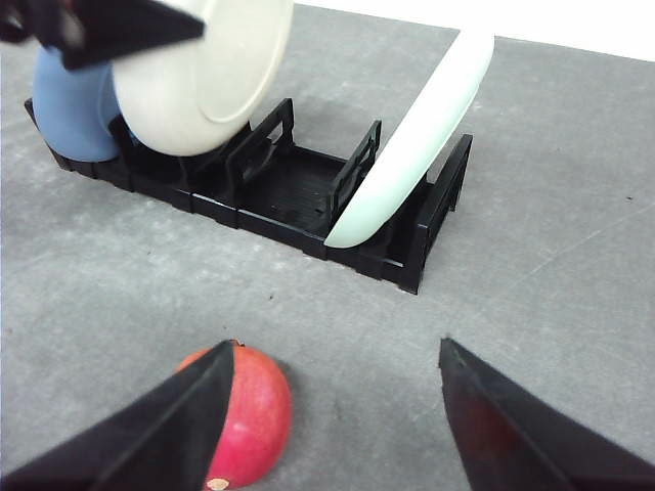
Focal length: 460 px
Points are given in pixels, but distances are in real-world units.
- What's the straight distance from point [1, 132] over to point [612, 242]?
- 25.7 inches
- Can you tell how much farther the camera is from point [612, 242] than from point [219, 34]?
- 4.4 inches
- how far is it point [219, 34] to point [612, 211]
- 14.5 inches
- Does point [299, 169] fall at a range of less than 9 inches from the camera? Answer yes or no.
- No
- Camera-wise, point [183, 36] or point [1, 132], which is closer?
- Point [183, 36]
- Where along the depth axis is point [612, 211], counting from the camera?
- 16.9 inches
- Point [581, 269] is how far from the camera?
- 15.2 inches
